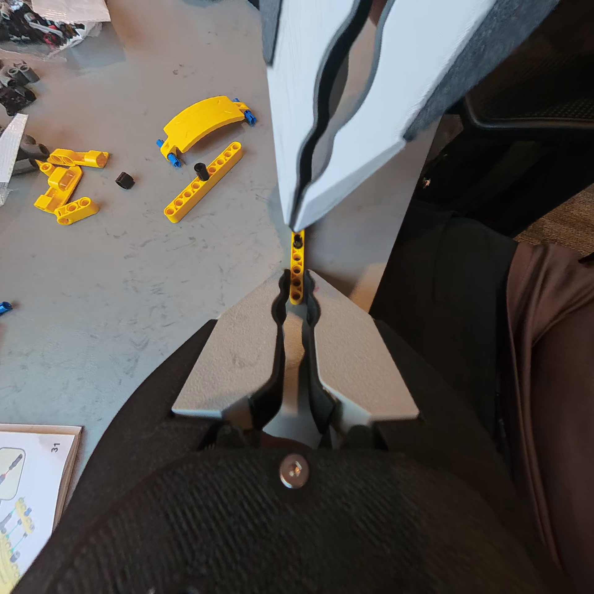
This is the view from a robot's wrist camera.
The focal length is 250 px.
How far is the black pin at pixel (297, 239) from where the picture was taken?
6.0 inches
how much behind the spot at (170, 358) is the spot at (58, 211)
3.0 inches
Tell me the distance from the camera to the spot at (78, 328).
5.6 inches
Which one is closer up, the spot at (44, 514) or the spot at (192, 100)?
the spot at (44, 514)
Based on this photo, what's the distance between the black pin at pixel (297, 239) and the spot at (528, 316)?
8.5 inches
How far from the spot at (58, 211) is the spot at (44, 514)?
6.4 inches
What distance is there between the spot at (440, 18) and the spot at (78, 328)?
8.1 inches
